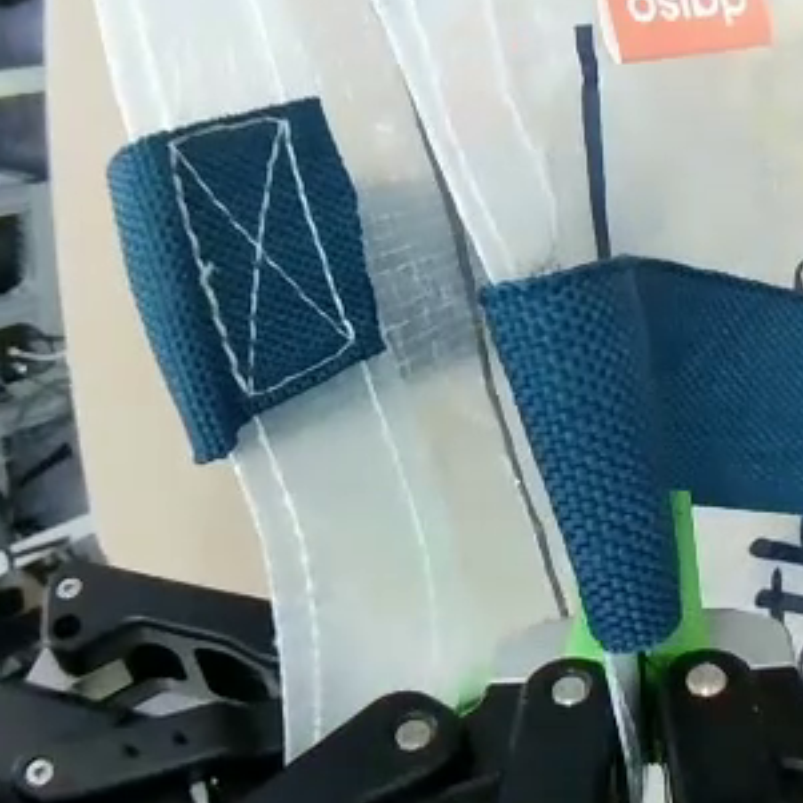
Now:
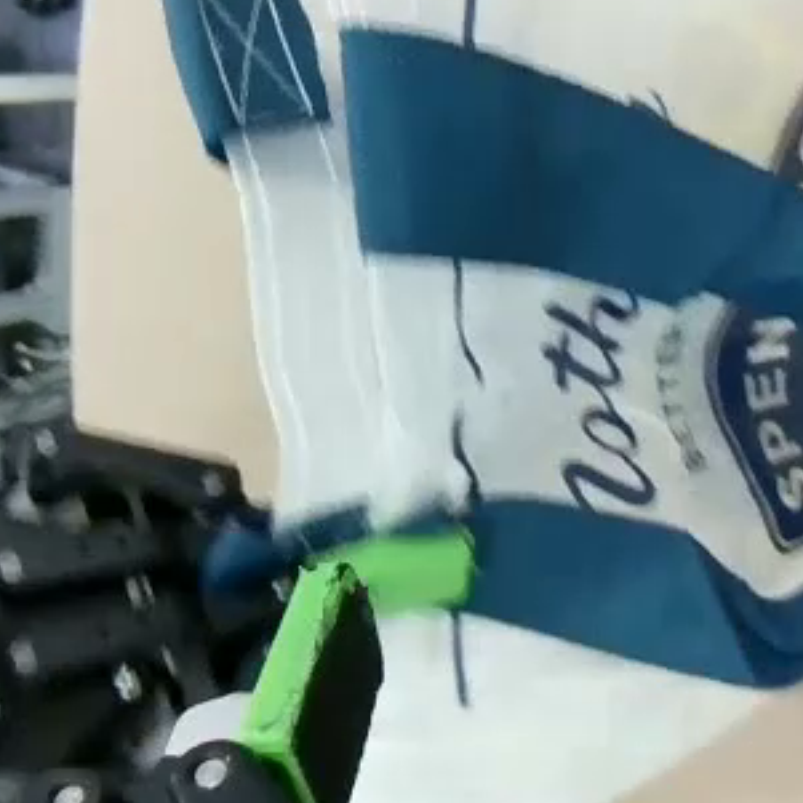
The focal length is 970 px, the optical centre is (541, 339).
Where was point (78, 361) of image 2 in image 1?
[81, 404]
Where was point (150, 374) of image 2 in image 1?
[163, 419]
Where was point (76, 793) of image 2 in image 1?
on the gripper
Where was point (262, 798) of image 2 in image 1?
on the gripper
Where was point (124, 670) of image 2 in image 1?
out of view
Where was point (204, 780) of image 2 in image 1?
on the gripper
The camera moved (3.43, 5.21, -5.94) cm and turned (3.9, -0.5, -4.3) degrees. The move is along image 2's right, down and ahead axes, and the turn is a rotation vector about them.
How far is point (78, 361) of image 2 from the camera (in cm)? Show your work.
Same point in image 1: (81, 404)
Lens distortion: too large to triangulate
Depth ≈ 75.9 cm
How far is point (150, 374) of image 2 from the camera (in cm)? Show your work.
Same point in image 1: (163, 419)
Lens distortion: too large to triangulate
Depth ≈ 69.9 cm
